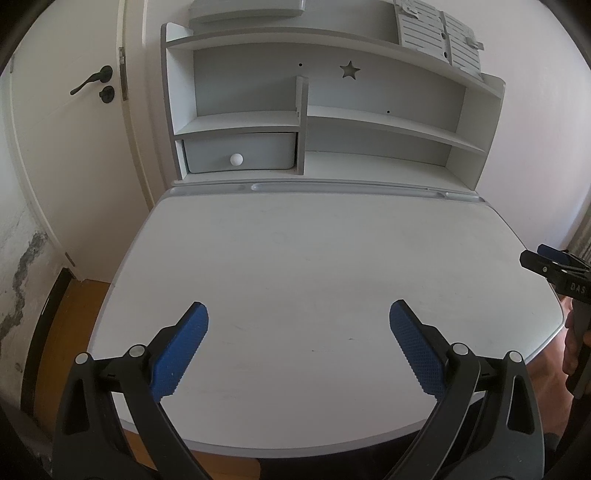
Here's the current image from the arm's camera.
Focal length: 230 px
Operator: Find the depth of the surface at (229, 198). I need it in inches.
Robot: About 14 inches
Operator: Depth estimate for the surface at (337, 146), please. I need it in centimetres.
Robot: About 52 centimetres
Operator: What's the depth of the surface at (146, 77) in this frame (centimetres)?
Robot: About 36 centimetres
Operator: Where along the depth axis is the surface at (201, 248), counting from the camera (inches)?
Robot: About 11 inches
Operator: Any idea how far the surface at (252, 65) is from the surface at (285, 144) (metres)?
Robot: About 0.21 metres
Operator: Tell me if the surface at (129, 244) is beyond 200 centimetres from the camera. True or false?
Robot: False
